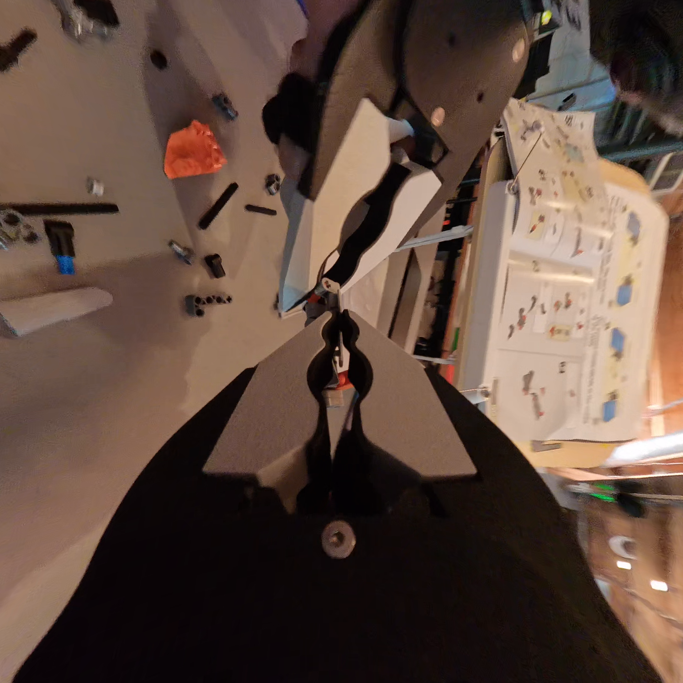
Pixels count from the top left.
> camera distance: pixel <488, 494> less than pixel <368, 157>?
yes
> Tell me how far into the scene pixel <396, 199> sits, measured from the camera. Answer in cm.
14.3 centimeters
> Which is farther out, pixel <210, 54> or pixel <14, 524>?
pixel <210, 54>
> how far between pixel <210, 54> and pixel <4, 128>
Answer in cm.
13.4 centimeters
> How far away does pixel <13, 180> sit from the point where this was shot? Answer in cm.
12.2 centimeters
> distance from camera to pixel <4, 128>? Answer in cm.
11.8 centimeters
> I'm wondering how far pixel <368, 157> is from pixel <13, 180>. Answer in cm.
15.1 centimeters
